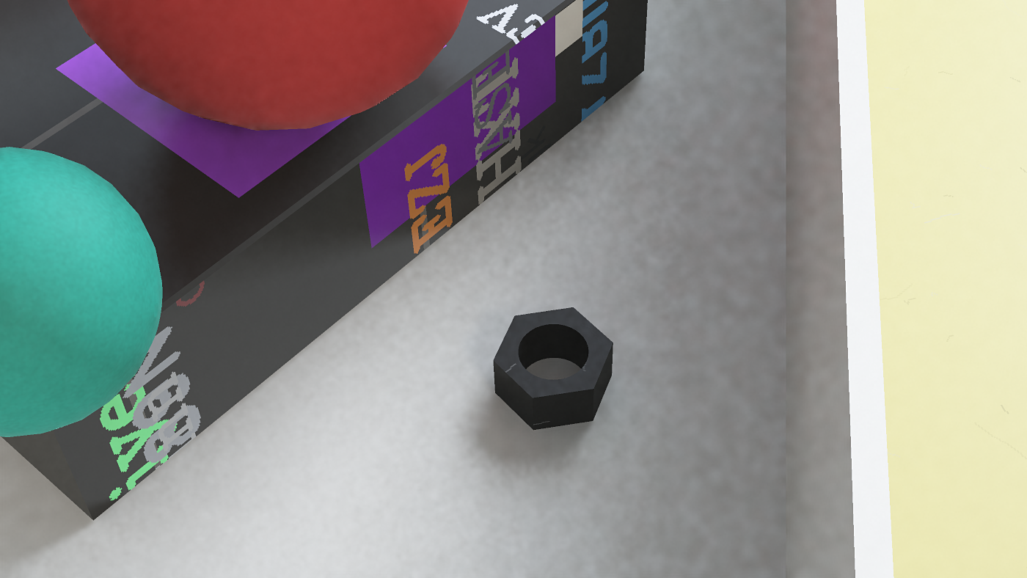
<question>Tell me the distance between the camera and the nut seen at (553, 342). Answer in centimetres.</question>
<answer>Somewhere near 28.3 cm.</answer>
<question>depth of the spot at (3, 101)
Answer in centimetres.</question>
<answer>It's 28.3 cm away.</answer>
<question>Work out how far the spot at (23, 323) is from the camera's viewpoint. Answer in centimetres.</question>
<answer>Somewhere near 20.5 cm.</answer>
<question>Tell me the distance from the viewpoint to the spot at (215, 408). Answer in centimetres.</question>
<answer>About 27.6 cm from the camera.</answer>
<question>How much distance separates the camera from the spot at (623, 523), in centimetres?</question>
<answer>Estimated at 26.2 cm.</answer>
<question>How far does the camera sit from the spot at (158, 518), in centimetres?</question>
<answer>The spot at (158, 518) sits about 26.5 cm away.</answer>
